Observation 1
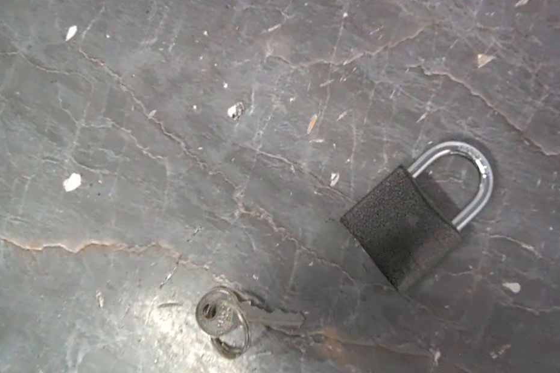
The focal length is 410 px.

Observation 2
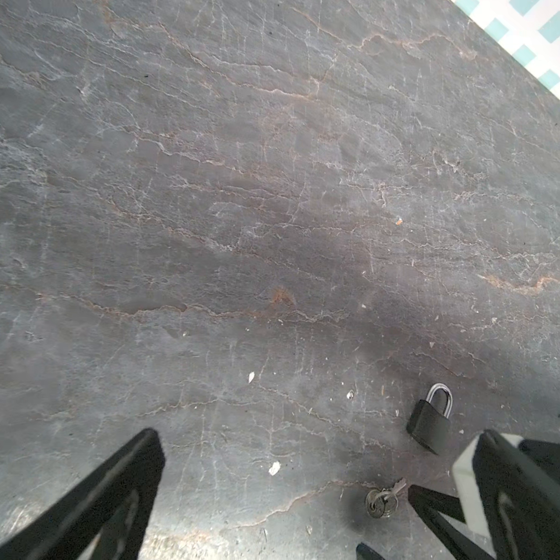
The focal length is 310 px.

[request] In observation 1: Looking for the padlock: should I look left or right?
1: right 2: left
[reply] 1
